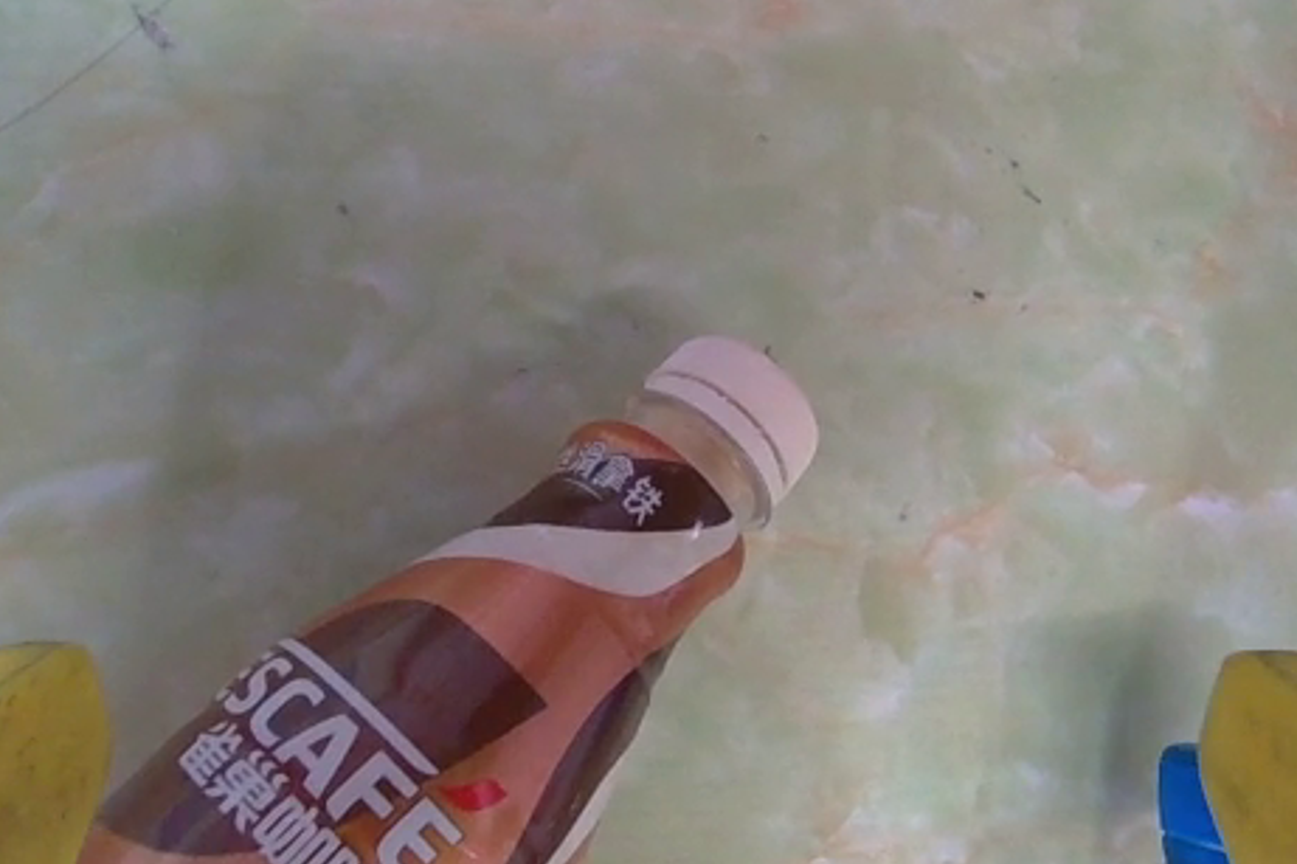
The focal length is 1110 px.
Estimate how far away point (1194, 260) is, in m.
0.265
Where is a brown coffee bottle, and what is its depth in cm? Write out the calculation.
Pixel: (471, 744)
Edges: (349, 602), (584, 848)
Apparent size = sqrt((584 - 349)^2 + (848 - 602)^2) = 340 px
Actual size: about 4.7 cm
Distance from the camera = focal length * actual size / apparent size = 1110 * 4.7 / 340 = 15.3 cm
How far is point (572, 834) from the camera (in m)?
0.151
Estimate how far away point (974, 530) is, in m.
0.231
